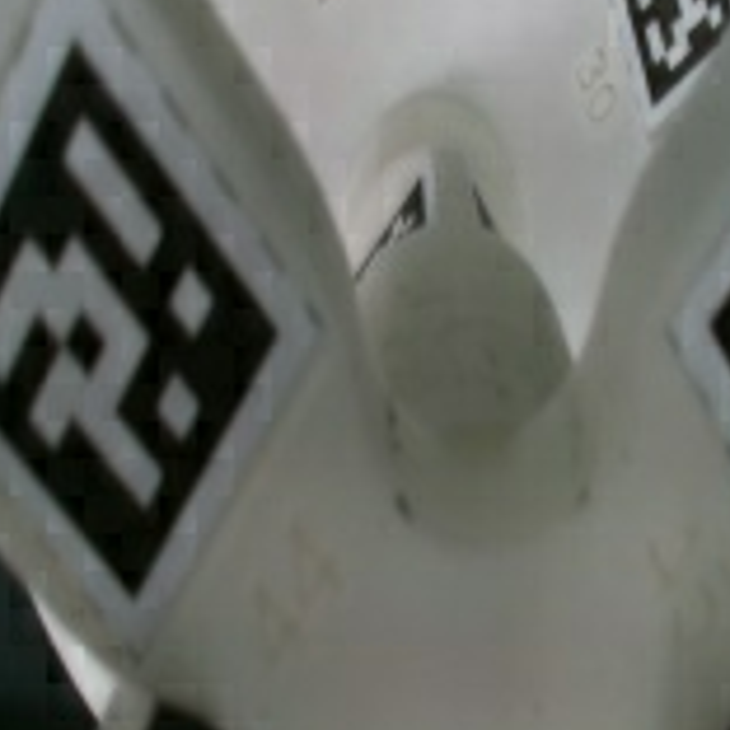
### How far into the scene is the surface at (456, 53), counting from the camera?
16.1 centimetres

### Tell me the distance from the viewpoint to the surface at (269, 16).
16.0 centimetres

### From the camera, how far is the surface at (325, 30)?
15.8 centimetres

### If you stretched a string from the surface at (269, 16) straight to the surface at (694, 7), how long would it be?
9.4 centimetres

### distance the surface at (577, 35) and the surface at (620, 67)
1.1 centimetres

